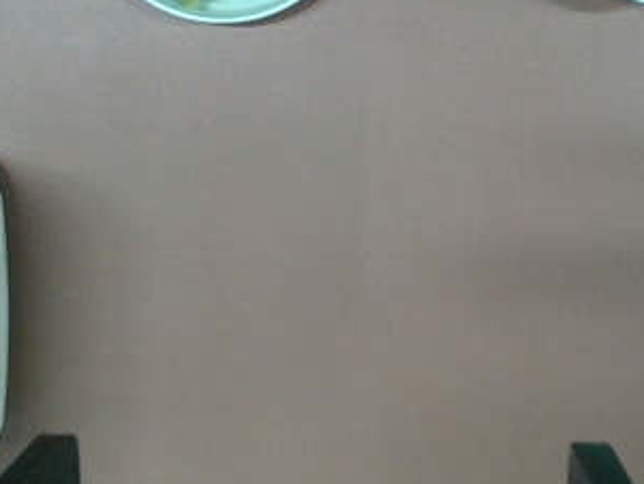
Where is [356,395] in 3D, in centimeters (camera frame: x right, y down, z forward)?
(2.8, 11.8, 65.7)

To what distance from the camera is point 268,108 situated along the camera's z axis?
0.609 meters

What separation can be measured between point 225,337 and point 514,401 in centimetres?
22.9

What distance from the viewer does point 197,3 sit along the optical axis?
0.570m

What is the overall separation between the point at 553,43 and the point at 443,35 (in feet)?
0.259

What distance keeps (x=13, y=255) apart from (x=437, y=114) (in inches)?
13.48

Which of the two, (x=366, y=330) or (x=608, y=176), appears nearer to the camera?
(x=608, y=176)

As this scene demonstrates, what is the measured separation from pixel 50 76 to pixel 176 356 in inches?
9.20

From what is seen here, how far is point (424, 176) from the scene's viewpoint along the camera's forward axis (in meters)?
0.610

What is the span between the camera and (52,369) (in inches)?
26.66

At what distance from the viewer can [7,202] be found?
0.647m

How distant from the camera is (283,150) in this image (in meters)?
0.616

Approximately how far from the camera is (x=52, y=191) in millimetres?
642

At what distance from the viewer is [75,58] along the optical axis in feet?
2.018

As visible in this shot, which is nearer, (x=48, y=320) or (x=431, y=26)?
(x=431, y=26)

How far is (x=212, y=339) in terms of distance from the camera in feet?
2.158

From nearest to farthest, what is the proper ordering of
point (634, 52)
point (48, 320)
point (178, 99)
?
point (634, 52), point (178, 99), point (48, 320)

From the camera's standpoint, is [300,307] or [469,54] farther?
[300,307]

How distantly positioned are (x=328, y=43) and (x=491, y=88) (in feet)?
0.402

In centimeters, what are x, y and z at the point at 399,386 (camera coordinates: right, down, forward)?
(6.1, 11.1, 65.2)

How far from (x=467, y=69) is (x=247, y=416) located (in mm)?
318

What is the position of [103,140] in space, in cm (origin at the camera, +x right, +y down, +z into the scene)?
(-16.3, -7.7, 62.8)

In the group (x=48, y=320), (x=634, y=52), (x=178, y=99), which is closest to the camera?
(x=634, y=52)
